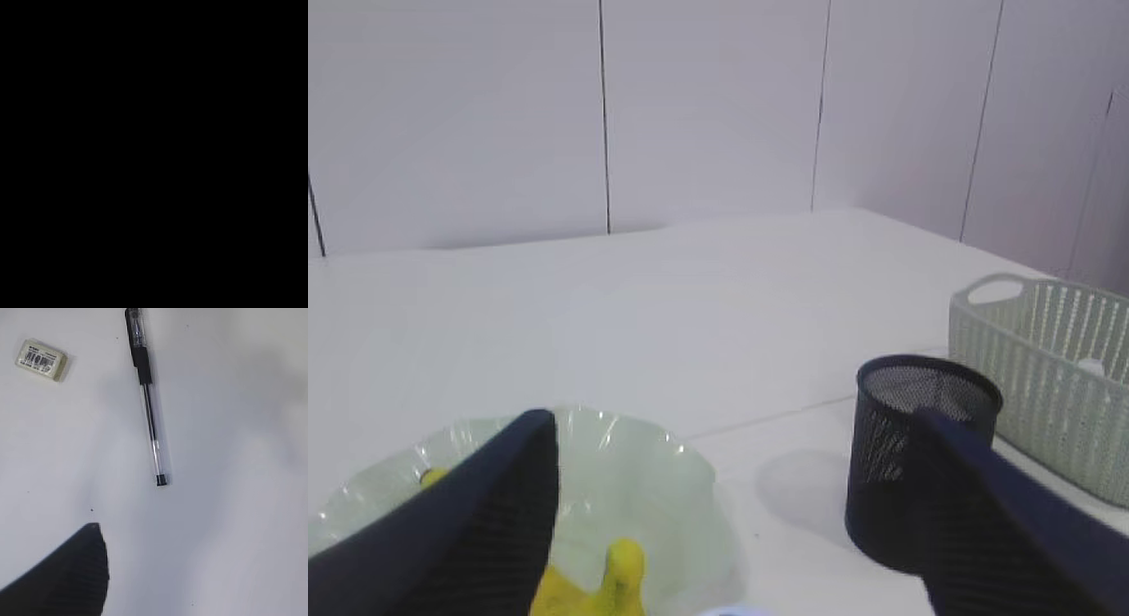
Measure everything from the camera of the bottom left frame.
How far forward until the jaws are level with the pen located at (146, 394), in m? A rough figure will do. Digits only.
0.21
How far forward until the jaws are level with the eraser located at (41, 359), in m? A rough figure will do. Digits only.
0.22
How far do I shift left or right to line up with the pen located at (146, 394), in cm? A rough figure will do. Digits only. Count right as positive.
-5
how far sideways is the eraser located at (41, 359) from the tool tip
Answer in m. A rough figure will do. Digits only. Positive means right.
-0.13
